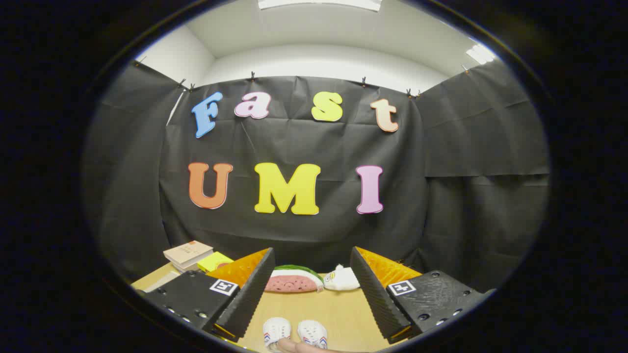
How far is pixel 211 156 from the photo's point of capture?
77.4 centimetres

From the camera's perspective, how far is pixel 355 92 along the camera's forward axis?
89.1cm

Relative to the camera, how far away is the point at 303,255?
0.779m

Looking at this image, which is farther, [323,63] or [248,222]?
[323,63]

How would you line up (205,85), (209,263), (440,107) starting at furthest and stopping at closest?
(205,85)
(440,107)
(209,263)

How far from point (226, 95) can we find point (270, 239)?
110.8 centimetres

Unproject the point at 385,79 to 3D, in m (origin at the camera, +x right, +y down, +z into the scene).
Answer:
(0.545, -0.945, 0.931)

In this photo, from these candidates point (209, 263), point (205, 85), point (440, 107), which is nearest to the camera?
point (209, 263)

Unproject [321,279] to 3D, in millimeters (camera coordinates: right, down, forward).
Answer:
(10, 486, 547)

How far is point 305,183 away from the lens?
820 mm

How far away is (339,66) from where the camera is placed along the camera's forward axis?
0.909 meters

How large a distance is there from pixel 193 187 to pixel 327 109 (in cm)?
99.2

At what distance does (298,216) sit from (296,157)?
1.170ft

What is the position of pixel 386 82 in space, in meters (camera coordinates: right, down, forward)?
(0.538, -0.899, 0.927)

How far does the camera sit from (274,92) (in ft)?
2.741

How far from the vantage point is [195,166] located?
756 mm

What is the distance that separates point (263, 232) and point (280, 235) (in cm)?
9.5

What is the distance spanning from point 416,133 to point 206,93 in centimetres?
156.4

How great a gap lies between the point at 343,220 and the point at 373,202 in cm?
20.7

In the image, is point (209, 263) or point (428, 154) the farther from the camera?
point (428, 154)

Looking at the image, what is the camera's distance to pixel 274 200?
0.797m

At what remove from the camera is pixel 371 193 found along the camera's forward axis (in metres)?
0.847
